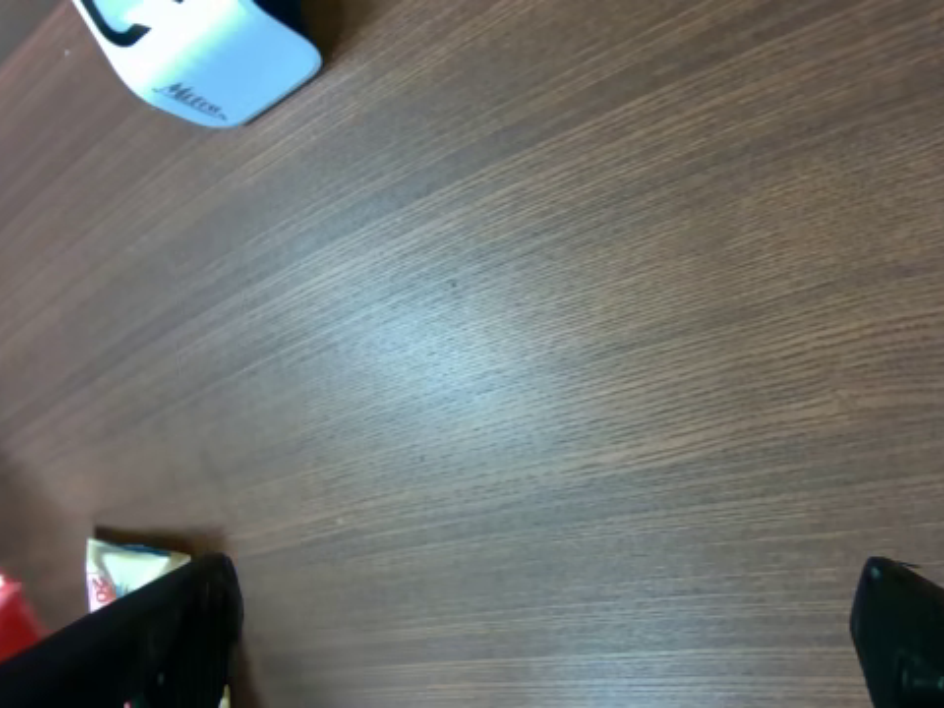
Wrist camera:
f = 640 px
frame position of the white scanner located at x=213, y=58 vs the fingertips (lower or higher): Higher.
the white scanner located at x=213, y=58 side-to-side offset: Left 6in.
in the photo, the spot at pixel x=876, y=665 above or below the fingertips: Below.
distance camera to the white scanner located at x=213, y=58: 12in.
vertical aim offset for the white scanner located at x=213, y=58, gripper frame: Up 3in.
